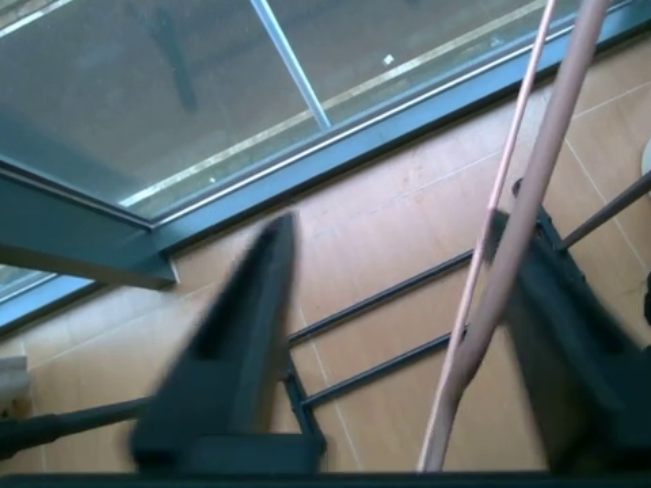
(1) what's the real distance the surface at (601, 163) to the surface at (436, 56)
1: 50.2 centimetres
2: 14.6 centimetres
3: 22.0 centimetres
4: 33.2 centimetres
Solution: 1
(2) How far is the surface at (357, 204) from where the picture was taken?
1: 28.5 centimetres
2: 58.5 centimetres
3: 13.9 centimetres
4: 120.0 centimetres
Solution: 4
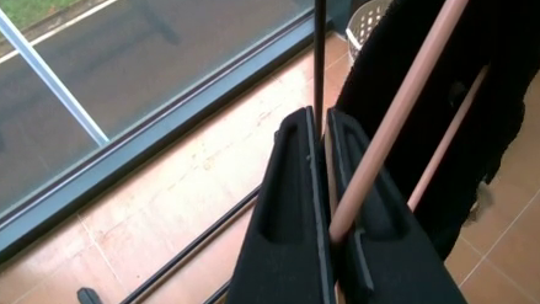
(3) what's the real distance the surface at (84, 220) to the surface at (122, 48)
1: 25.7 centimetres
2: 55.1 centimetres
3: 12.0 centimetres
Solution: 2
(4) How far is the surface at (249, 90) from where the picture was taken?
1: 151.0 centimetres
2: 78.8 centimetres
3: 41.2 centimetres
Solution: 1
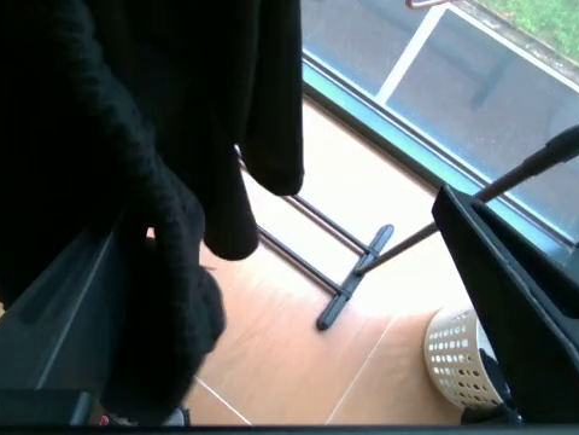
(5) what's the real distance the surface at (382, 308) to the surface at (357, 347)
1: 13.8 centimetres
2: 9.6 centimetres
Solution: 1
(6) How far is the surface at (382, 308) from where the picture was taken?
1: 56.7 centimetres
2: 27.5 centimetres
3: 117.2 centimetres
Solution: 3
